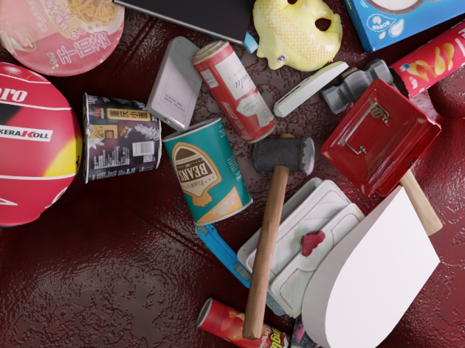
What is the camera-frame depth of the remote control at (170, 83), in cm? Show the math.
Edge pixels: (192, 42), (165, 123)
Real size across the line of sight ≈ 13.4 cm
Size in pixels = √((192 − 165)² + (123 − 42)²) = 85 px
Focal length ≈ 680 px
Depth = focal length × real size / size in pixels = 680 × 13.4 / 85 = 107.2 cm
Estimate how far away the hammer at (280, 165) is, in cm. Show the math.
Edge pixels: (271, 137), (259, 337)
Real size across the line of sight ≈ 30.7 cm
Size in pixels = √((271 − 259)² + (337 − 137)²) = 200 px
Depth = focal length × real size / size in pixels = 680 × 30.7 / 200 = 104.4 cm
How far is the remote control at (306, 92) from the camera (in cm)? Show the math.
Edge pixels: (274, 114), (343, 61)
Real size across the line of sight ≈ 14.6 cm
Size in pixels = √((343 − 274)² + (114 − 61)²) = 87 px
Depth = focal length × real size / size in pixels = 680 × 14.6 / 87 = 114.1 cm
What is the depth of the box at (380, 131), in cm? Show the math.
Edge pixels: (411, 101), (347, 179)
Real size across the line of sight ≈ 16.2 cm
Size in pixels = √((411 − 347)² + (179 − 101)²) = 101 px
Depth = focal length × real size / size in pixels = 680 × 16.2 / 101 = 109.1 cm
